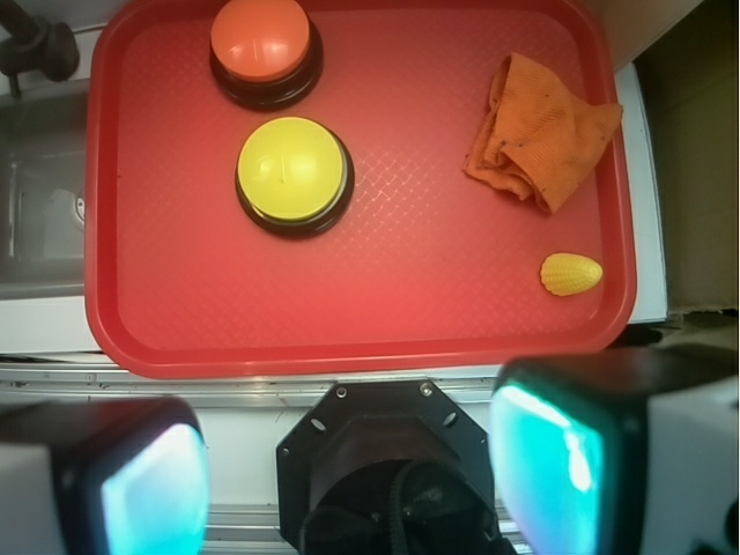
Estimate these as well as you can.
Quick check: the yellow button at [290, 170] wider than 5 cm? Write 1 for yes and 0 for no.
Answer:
1
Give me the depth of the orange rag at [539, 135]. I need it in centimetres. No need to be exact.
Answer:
The orange rag at [539, 135] sits about 26 cm away.
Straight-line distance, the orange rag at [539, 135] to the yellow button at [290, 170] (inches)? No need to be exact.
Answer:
Around 7 in, point to point.
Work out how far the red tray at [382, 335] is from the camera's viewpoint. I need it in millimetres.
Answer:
It's 287 mm away.
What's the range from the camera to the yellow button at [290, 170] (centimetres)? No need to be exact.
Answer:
It's about 25 cm away.
